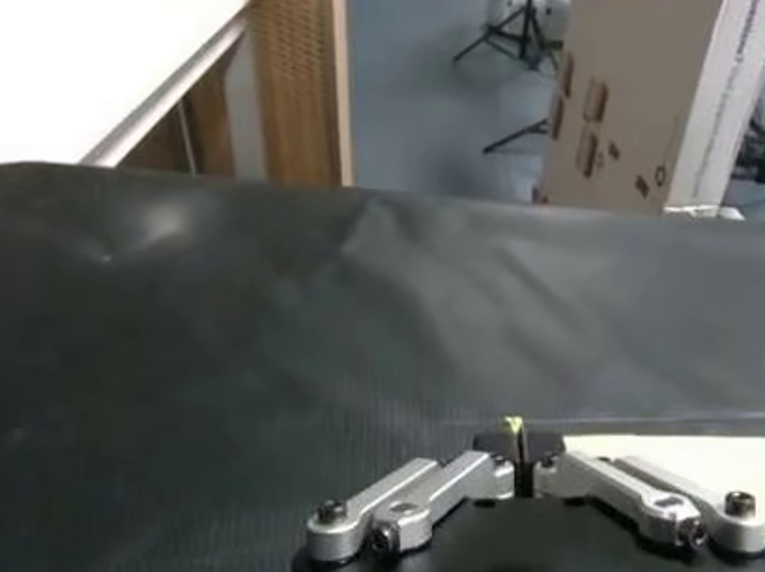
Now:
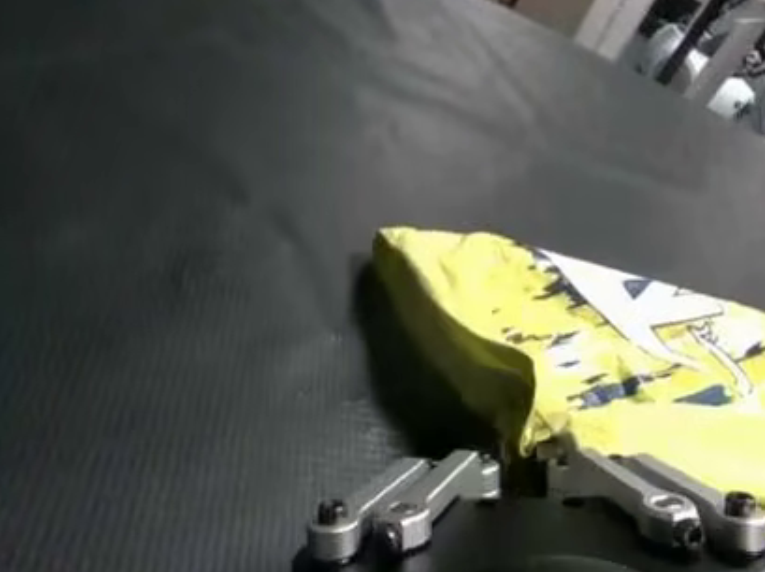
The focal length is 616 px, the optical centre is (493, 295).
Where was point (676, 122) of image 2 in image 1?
out of view
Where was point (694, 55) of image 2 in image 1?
out of view
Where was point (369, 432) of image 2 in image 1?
out of view
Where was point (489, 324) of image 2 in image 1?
out of view
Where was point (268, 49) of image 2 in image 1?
[224, 535]
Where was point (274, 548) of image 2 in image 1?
out of view
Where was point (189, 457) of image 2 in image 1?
out of view
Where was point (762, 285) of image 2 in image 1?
out of view
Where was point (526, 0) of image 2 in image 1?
[615, 110]
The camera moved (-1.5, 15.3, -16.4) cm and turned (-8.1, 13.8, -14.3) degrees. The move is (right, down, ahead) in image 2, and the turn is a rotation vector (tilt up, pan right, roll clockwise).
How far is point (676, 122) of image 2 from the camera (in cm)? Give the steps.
Same point in image 1: out of view, so can't triangulate
Depth ≈ 54.5 cm
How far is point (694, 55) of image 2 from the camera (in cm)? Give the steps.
Same point in image 1: out of view, so can't triangulate
Depth ≈ 275.3 cm
